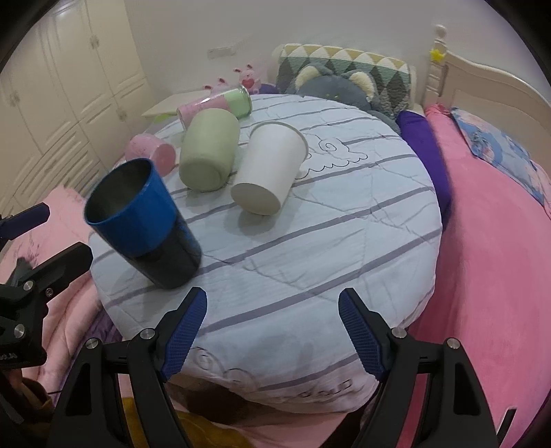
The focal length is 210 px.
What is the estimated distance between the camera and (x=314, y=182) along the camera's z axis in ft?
0.813

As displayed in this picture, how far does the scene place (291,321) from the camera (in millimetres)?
161

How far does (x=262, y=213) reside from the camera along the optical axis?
22.4 cm

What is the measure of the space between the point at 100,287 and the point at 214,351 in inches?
6.77

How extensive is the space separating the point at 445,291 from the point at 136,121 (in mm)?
2349

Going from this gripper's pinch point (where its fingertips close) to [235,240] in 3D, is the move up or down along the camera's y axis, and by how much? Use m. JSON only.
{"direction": "up", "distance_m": 0.032}

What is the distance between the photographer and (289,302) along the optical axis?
0.170 m

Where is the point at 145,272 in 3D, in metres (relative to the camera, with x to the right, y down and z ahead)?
(-0.106, 0.030, 0.155)

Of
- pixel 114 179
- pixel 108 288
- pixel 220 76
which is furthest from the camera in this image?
pixel 220 76

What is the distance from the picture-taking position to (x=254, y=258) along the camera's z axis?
19.7 cm

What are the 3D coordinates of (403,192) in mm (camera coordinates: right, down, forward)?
(167, -55, 226)

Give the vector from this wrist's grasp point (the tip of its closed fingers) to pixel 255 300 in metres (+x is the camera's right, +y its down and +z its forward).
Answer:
(-0.014, 0.018, 0.045)

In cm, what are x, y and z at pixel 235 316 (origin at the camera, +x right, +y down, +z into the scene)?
(-2.9, 6.7, 16.7)

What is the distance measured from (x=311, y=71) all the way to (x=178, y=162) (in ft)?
2.701

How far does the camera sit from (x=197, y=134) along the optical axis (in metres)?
0.230

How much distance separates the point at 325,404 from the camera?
6.22 inches

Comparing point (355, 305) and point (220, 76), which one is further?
point (220, 76)

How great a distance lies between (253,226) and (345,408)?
22.3 cm

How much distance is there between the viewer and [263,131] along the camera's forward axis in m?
0.211

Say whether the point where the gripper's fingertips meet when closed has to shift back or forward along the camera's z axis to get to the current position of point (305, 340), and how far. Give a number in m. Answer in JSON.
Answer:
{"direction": "forward", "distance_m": 0.022}

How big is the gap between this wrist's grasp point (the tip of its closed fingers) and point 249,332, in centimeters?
5.3

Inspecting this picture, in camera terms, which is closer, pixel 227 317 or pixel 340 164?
pixel 227 317

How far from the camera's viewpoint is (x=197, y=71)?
1191 mm

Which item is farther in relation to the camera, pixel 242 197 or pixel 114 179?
pixel 242 197

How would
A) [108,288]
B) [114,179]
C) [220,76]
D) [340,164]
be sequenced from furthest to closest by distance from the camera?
[220,76] > [340,164] > [108,288] > [114,179]

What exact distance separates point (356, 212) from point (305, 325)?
0.129 m

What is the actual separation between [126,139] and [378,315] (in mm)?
2170
